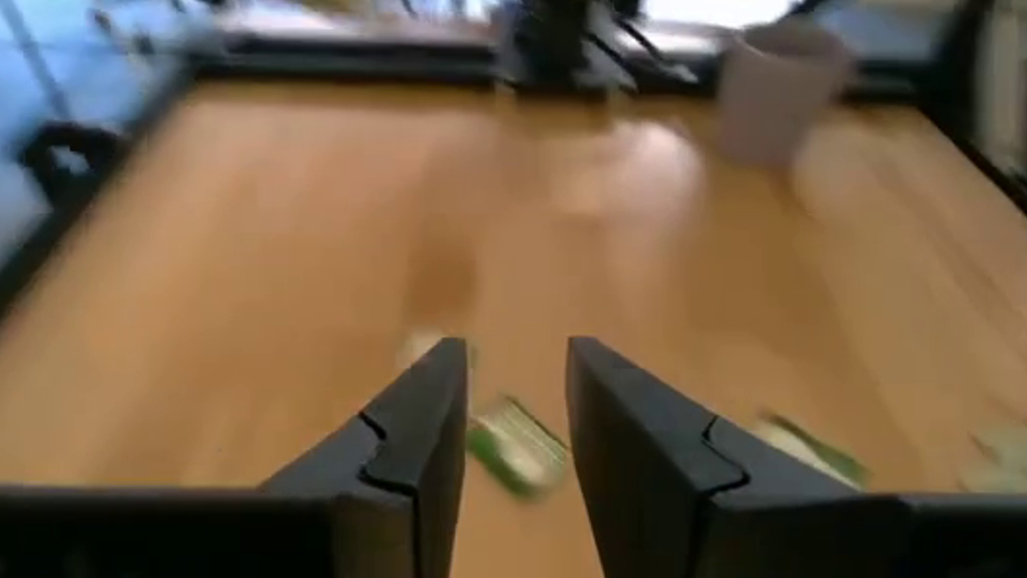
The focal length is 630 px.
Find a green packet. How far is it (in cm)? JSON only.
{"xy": [516, 447], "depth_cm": 32.6}
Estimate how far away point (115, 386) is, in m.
0.352
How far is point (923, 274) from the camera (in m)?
0.426
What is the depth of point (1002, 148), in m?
0.536
